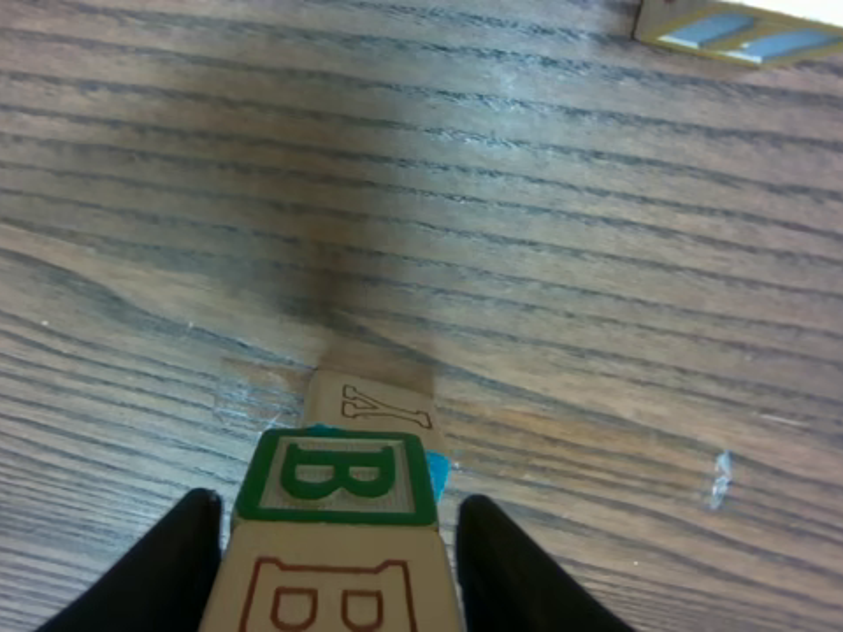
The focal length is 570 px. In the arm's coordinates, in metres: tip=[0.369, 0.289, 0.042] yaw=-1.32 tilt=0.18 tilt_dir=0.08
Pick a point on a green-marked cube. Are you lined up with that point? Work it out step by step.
Green-marked cube: at (327, 474)
Where the gripper would land: (349, 408)
Error right in the image ≈ -0.005 m
Error up in the image ≈ 0.010 m, after correcting for the viewing angle (in raw pixels, the point is below the landing spot)
Image right, in the arm's axes = (cos(yaw), sin(yaw)) = (cos(-1.32), sin(-1.32)) = (0.248, -0.969)
Image up, in the arm's axes = (-sin(yaw), cos(yaw)) = (0.969, 0.248)
Move = error right × image right + error up × image up = -0.005 × (0.248, -0.969) + 0.010 × (0.969, 0.248) = (0.008, 0.007) m
New position = tip + move = (0.369, 0.289) + (0.008, 0.007) = (0.377, 0.296) m
Length of the move = √(0.008² + 0.007²) = 0.011 m
Lined up (within 0.02 m)? 0.011 < 0.02, so yes
